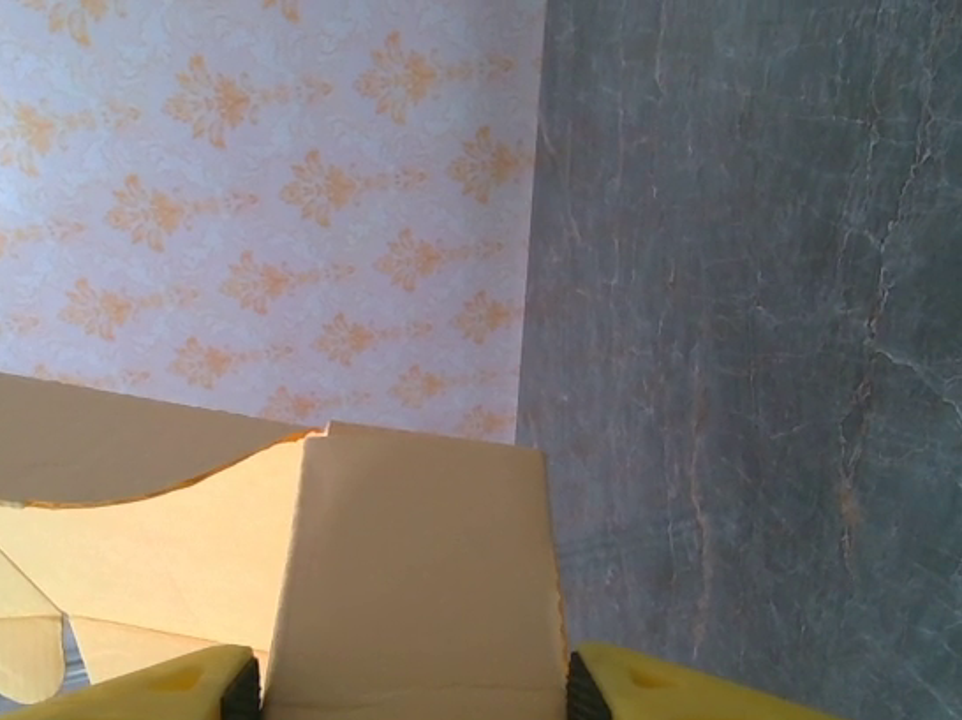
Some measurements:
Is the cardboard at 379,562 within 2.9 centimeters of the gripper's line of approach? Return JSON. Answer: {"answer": true}
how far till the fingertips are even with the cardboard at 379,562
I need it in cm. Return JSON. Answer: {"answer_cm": 0.9}
